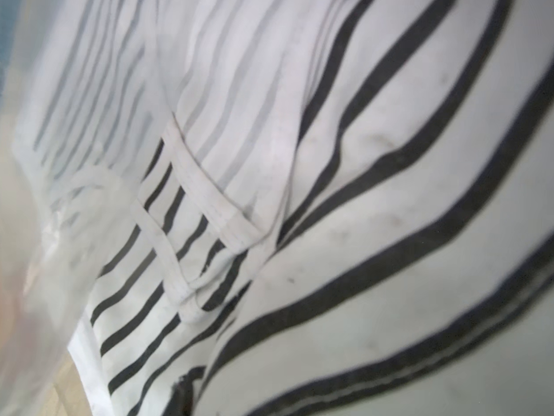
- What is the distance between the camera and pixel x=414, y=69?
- Close to 3.3 inches.
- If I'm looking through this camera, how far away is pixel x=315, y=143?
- Roughly 3.8 inches from the viewpoint.
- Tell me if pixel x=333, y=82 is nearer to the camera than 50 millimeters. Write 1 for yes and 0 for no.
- 0
